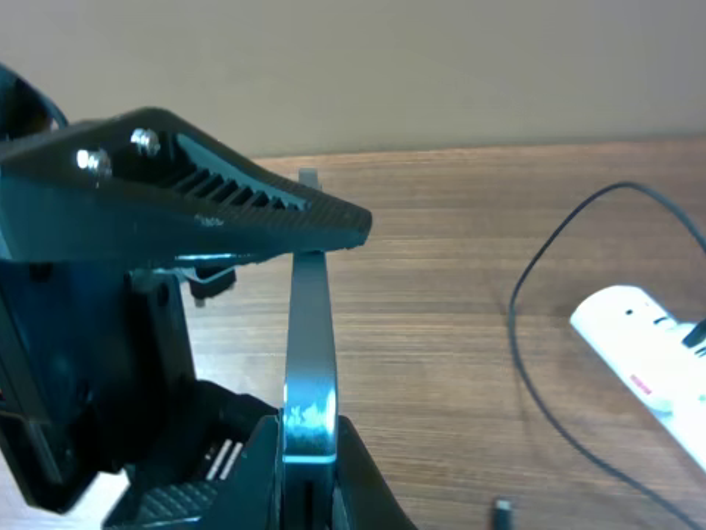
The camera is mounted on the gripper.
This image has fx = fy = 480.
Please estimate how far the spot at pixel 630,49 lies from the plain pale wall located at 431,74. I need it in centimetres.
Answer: Roughly 19.5 cm
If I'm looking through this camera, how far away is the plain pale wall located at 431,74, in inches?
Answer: Roughly 21.0 in
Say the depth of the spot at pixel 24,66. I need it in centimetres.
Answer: Roughly 53.3 cm
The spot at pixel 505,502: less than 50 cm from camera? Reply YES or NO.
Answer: YES
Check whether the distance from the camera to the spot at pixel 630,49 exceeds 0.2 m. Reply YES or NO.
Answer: YES
